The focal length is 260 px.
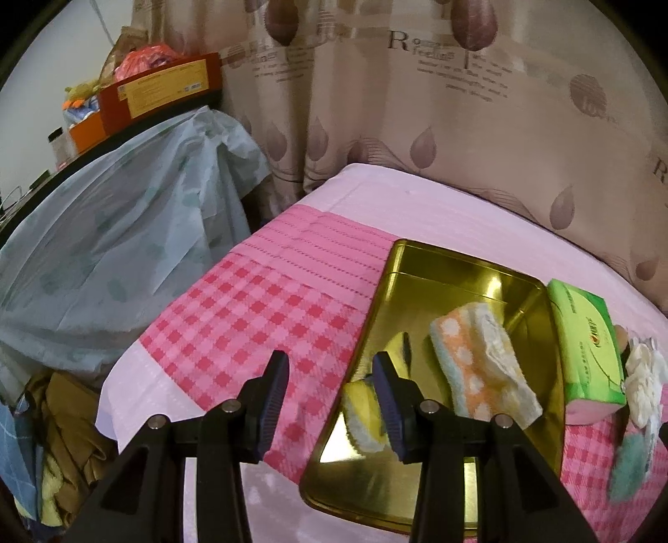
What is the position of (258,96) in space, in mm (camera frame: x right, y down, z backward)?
(-141, -383, -395)

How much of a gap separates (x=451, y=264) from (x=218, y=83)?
761 millimetres

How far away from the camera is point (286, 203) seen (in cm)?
59.0

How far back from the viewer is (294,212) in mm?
369

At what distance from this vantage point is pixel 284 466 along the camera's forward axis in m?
0.15

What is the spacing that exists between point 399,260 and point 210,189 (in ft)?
1.85

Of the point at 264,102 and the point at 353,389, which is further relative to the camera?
the point at 264,102

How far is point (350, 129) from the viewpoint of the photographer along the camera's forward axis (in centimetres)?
45.5

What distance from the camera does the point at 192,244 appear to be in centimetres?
59.6

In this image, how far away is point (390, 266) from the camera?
239 mm

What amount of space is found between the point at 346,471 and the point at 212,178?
68.4 cm

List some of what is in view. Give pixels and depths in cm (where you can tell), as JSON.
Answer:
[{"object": "gold tin tray", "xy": [472, 267], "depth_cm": 23.2}, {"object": "curtain", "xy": [418, 105], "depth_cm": 35.6}, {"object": "orange-dotted cloth", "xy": [480, 355], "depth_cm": 17.2}, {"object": "yellow sponge", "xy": [363, 414], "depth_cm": 13.6}, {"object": "green tissue box", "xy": [589, 334]}]

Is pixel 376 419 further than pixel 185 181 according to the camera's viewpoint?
No

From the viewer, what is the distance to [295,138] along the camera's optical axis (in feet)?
1.52

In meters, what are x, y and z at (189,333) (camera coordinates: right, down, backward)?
(-0.141, 0.047, -0.229)

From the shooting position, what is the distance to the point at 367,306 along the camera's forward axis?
0.25 m

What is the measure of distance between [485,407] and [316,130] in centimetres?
48.6

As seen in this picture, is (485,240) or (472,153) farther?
(472,153)
